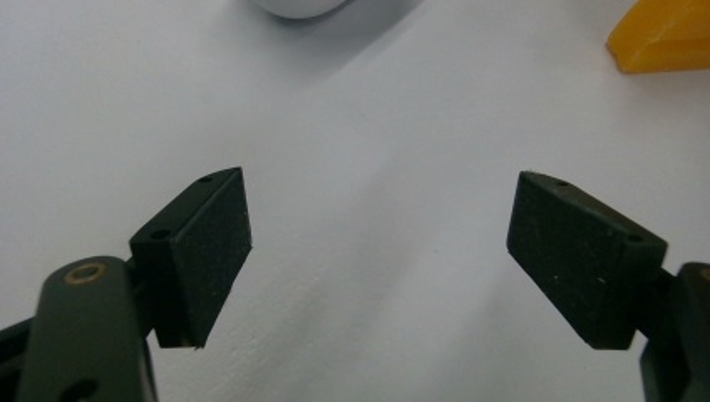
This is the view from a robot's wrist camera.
further back: the point at 496,272 or the point at 211,106:
The point at 211,106
shallower of the point at 362,164 and the point at 635,324:
The point at 635,324
measured distance the point at 635,324 to the point at 211,106:
203 millimetres
the point at 588,96 z distance from camera:
213 millimetres
the point at 344,307 depth estimate:
161 millimetres
